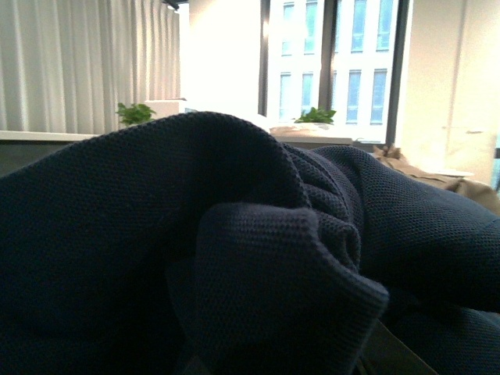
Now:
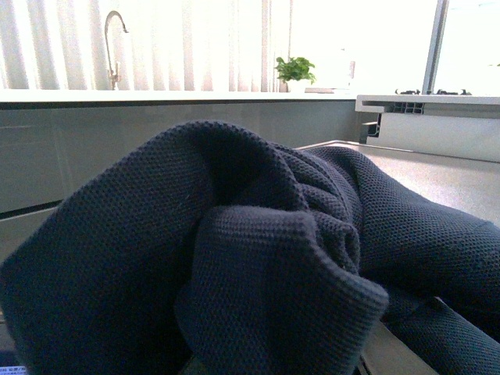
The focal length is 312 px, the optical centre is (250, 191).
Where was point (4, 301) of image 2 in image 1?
out of view
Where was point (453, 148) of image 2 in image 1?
hidden
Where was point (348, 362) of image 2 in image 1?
on the gripper
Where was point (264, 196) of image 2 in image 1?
moved
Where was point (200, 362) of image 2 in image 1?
on the gripper
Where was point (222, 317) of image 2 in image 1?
on the gripper
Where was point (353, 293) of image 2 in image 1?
on the gripper
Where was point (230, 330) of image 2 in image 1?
on the gripper
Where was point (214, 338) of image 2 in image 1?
on the gripper
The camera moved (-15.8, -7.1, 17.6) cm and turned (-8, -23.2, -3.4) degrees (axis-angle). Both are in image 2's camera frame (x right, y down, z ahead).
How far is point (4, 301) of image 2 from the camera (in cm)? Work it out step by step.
Same point in image 1: out of view, so can't triangulate
Estimated depth ≈ 6.2 cm
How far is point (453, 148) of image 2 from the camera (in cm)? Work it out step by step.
Same point in image 1: hidden, so can't triangulate
Estimated depth ≈ 63.4 cm
